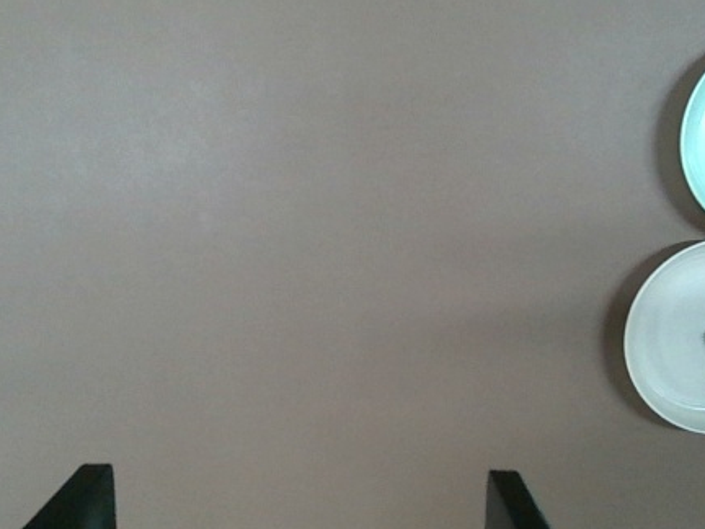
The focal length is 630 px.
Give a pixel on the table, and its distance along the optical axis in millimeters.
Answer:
[299,515], 671 millimeters

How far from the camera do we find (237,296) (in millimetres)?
638

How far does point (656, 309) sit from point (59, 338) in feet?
1.982

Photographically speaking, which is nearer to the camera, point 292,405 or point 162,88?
point 162,88

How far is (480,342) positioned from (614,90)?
27.6 cm

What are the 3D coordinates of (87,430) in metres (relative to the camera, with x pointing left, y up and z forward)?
(0.279, -0.174, 0.659)

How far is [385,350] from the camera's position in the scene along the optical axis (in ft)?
2.116

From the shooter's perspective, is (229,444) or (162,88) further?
(229,444)

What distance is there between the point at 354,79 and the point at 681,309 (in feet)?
1.291

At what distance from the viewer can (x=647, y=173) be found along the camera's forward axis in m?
0.619

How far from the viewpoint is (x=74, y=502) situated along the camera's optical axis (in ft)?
0.438

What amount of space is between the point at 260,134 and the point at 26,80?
0.234 meters

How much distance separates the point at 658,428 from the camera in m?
0.656

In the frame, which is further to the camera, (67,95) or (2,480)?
(2,480)

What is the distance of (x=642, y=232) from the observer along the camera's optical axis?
2.058 ft

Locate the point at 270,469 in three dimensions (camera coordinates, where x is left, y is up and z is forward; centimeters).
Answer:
(8.7, -21.5, 66.4)

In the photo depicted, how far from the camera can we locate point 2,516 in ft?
2.208

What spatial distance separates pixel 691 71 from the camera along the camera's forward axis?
0.605 meters
